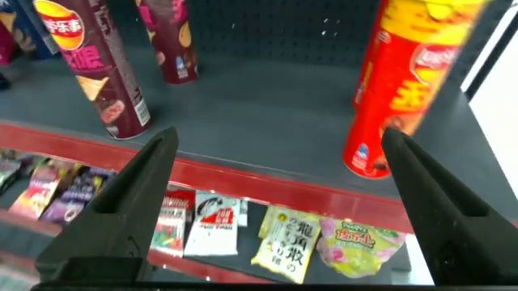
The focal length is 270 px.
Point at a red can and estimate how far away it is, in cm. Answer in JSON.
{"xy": [163, 12], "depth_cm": 37.9}
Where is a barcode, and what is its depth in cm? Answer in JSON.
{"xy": [141, 108], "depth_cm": 37.5}
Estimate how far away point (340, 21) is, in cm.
42.9
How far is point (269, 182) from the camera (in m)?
0.330
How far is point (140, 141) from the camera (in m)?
0.380
